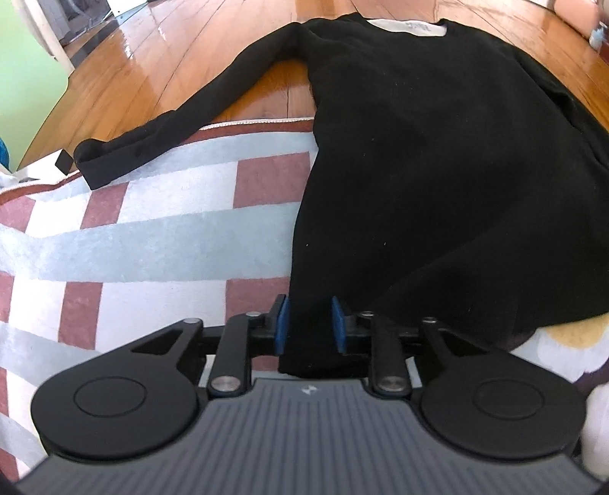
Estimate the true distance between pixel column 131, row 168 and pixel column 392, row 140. 22.0cm.
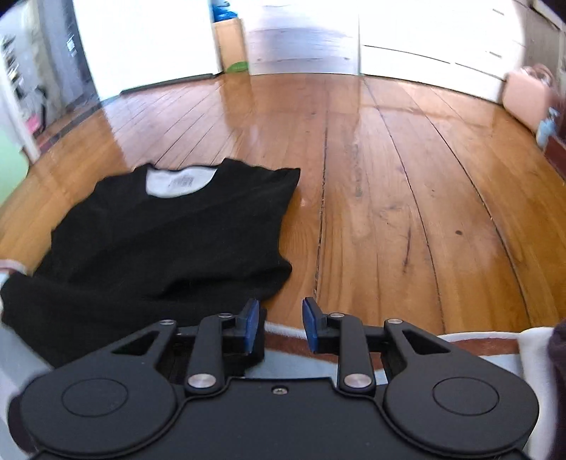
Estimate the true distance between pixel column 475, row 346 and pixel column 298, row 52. 108.8cm.
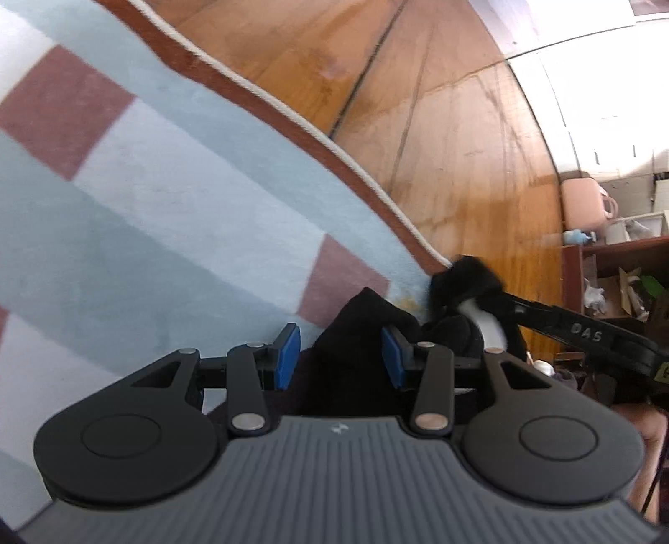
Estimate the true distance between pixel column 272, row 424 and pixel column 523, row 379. 7.0cm.
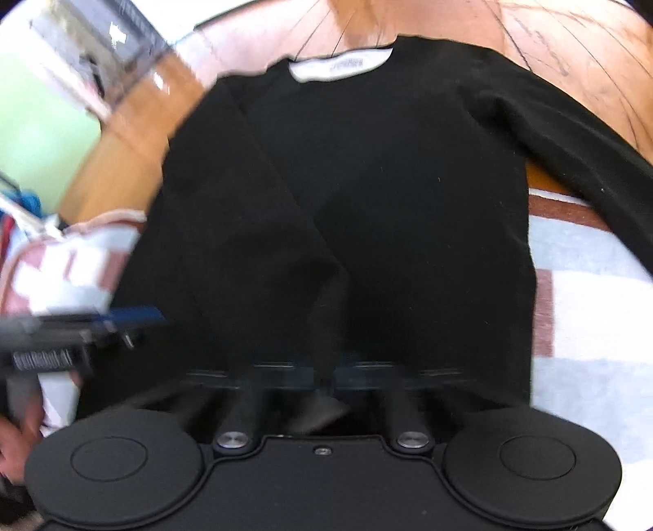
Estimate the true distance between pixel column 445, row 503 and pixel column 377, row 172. 22.8cm.
